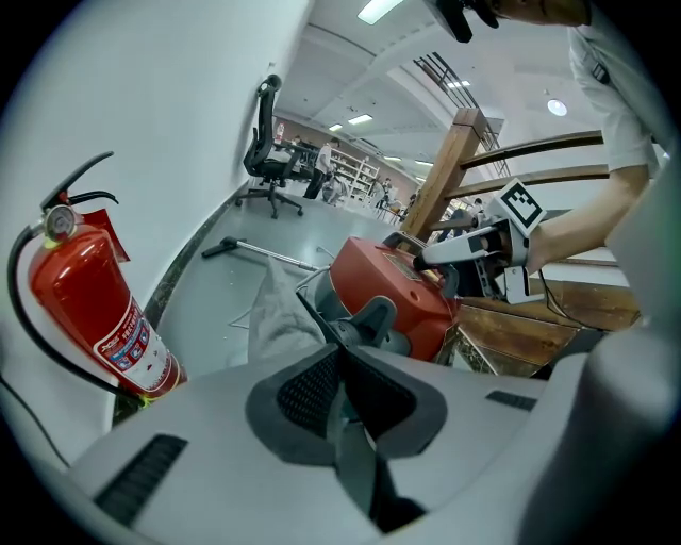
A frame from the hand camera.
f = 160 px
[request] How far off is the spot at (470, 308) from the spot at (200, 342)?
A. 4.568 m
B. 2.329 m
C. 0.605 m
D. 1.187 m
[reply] D
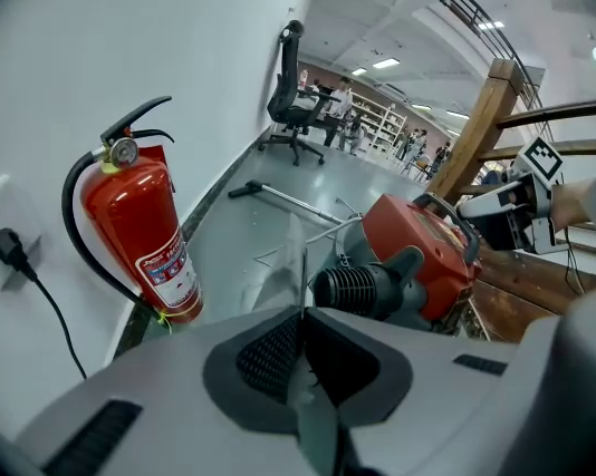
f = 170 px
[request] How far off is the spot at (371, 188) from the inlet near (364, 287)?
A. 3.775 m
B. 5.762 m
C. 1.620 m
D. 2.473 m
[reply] C
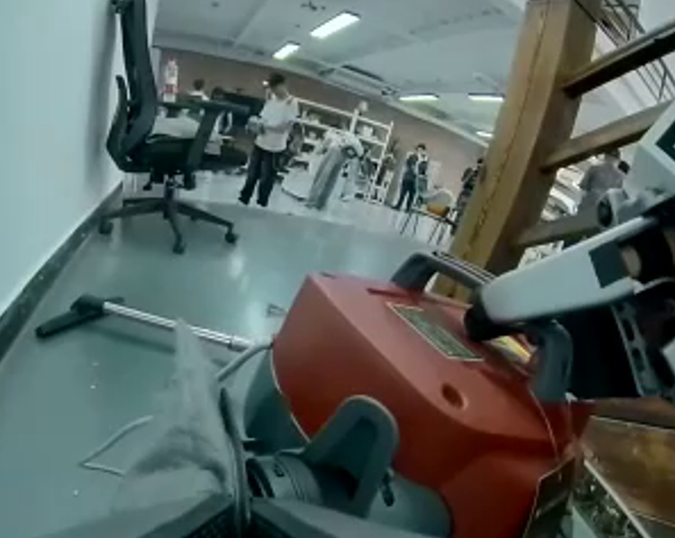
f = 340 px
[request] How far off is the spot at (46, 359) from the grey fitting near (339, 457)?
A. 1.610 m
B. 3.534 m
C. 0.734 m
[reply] C
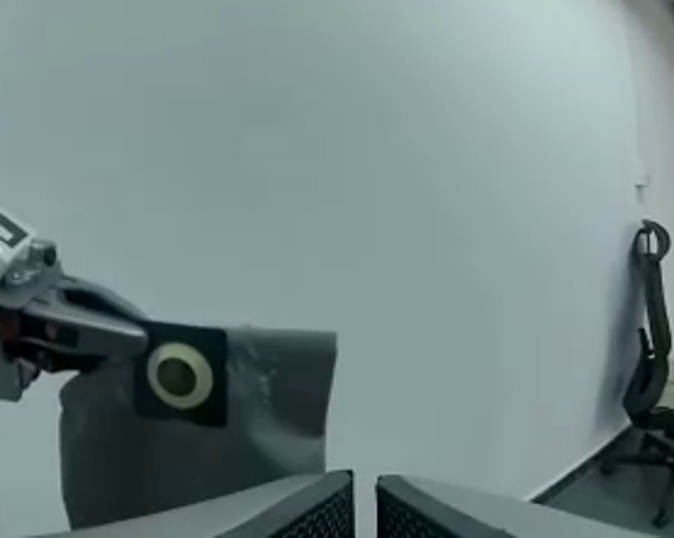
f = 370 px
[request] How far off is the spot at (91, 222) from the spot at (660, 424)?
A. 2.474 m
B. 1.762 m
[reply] B
